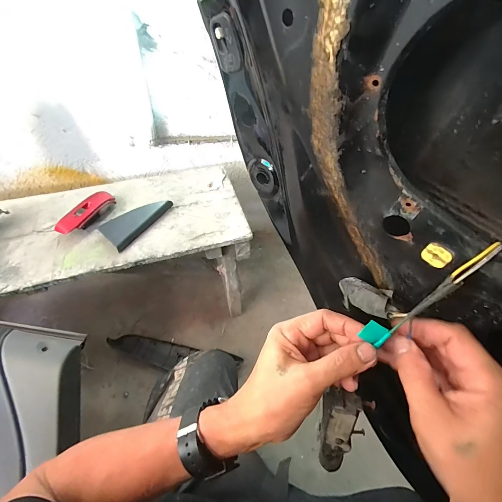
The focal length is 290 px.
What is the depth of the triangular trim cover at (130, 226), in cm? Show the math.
Edges: (116, 249), (170, 200)
Actual size ~ 18.3 cm
Apparent size = sqrt((170 - 116)**2 + (249 - 200)**2) = 73 px
Distance = focal length * actual size / apparent size = 290 * 18.3 / 73 = 72.7 cm
